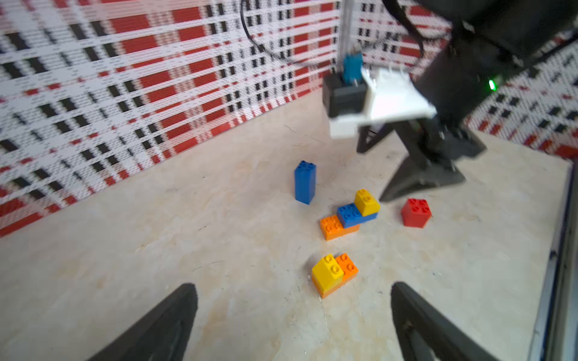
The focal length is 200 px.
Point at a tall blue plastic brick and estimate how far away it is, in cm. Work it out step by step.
Location: (305, 182)
Edges: (305, 161), (305, 204)
Size in the image = 204 − 161 = 43 px
Actual size ≈ 8.5 cm
Distance from the camera = focal length × actual size / size in the image = 200 × 8.5 / 43 = 39.5 cm
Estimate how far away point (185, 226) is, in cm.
38.9
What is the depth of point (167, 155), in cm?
57.8
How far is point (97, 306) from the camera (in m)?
0.300
